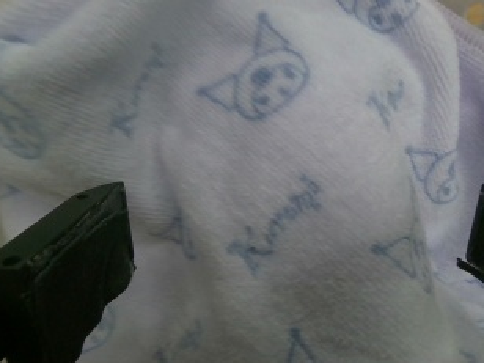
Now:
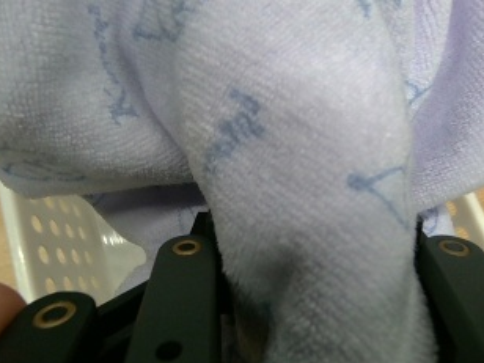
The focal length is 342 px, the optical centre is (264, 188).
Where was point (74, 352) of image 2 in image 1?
on the gripper
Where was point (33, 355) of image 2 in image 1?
on the gripper
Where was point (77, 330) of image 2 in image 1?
on the gripper
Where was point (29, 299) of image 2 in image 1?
out of view
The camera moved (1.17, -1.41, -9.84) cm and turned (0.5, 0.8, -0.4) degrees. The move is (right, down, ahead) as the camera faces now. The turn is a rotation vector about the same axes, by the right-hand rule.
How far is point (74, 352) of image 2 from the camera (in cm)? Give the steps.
Same point in image 1: it moves with the camera, so can't triangulate
Estimated depth ≈ 5.4 cm
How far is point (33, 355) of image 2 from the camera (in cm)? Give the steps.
Same point in image 1: it moves with the camera, so can't triangulate
Estimated depth ≈ 5.2 cm
